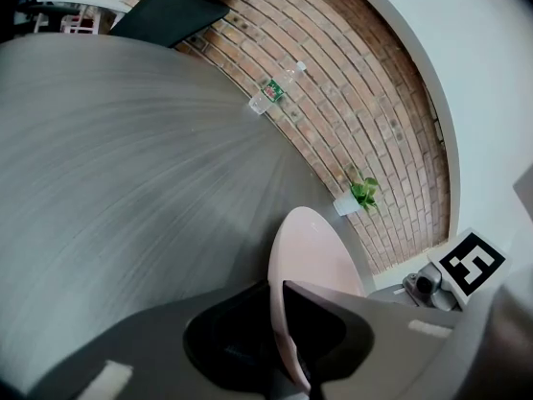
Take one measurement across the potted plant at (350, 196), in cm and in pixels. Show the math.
Real span ~ 17.6 cm
Edge pixels: (335, 200), (375, 190)
Apparent span = sqrt((375 - 335)**2 + (200 - 190)**2) = 41 px
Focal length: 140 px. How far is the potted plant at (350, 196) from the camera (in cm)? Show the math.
Depth = focal length * real span / apparent span = 140 * 17.6 / 41 = 60.1 cm
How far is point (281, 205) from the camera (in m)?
0.23
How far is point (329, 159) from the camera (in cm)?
63.5
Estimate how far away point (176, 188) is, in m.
0.10
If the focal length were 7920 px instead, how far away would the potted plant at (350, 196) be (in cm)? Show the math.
Depth = focal length * real span / apparent span = 7920 * 17.6 / 41 = 3399.8 cm
